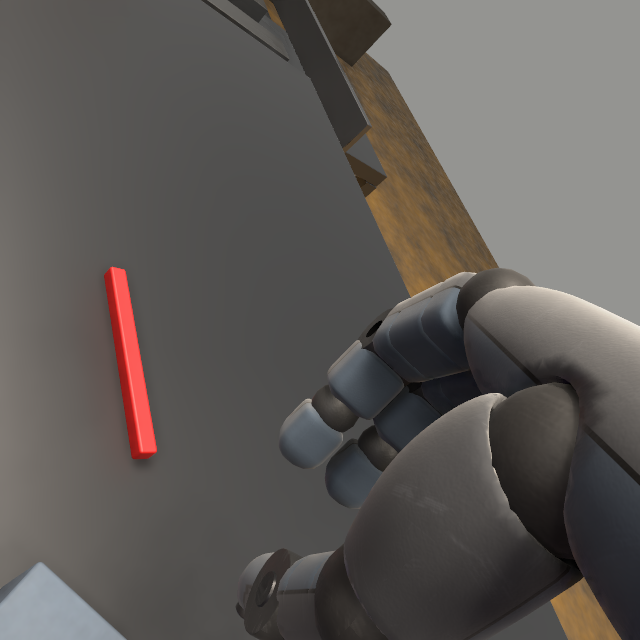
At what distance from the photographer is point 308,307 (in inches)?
22.07

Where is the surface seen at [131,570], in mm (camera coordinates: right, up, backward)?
(-102, -136, -290)

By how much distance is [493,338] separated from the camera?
92mm

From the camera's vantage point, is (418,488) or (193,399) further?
(193,399)

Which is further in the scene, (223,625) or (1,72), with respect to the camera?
(1,72)

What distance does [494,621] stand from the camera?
72mm

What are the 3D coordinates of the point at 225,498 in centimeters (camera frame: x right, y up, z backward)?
(-6.3, -12.0, -35.8)

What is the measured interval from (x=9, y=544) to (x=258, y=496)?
0.16 meters

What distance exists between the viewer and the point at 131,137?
19.68 inches

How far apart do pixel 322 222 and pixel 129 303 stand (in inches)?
14.52

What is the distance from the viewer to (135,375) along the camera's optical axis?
345 mm

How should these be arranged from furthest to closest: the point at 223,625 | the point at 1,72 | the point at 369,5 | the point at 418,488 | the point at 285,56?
the point at 369,5, the point at 285,56, the point at 1,72, the point at 223,625, the point at 418,488

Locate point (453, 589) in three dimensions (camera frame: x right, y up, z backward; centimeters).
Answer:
(1.8, -3.6, -7.0)

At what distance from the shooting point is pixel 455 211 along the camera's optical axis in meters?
4.88

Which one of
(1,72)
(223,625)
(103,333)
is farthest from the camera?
(1,72)

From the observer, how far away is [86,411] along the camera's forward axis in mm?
321

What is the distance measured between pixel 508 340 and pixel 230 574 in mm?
300

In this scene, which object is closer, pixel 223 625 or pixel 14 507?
pixel 14 507

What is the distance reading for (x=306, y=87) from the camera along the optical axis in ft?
3.11

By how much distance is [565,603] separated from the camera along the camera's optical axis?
2416mm

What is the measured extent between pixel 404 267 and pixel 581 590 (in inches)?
75.07
